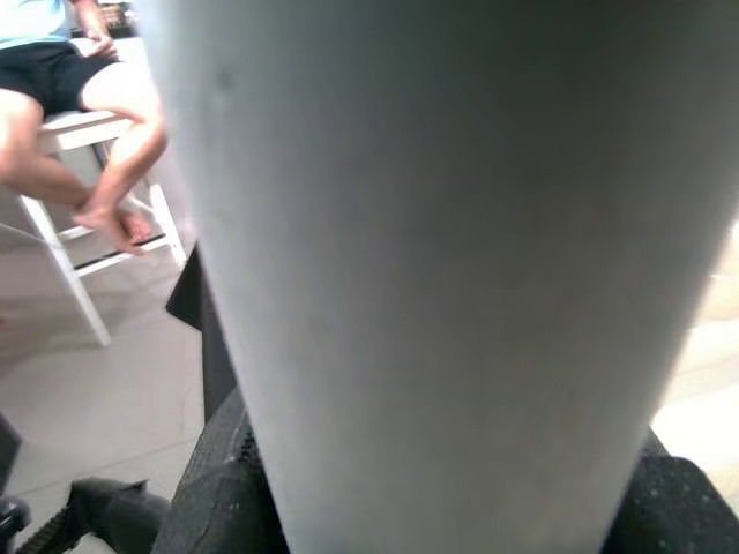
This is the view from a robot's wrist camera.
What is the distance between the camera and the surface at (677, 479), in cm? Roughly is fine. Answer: 6 centimetres
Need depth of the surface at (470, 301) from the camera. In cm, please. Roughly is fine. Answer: 5 centimetres
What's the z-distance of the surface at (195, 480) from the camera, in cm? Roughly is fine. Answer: 6 centimetres
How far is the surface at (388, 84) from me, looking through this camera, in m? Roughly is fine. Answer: 0.04 metres
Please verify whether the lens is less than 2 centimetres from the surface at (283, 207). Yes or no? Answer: No
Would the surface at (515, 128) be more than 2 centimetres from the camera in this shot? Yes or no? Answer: Yes
